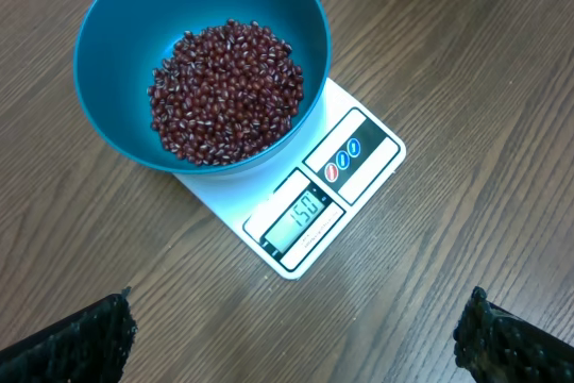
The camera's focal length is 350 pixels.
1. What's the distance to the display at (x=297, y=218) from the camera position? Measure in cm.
28.2 cm.
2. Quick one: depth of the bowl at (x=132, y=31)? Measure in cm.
25.9 cm.
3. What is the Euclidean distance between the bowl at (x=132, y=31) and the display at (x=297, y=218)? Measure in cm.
19.1 cm.
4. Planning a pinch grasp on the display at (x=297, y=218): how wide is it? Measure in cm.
2.1 cm.
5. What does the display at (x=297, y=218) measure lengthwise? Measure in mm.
52 mm.
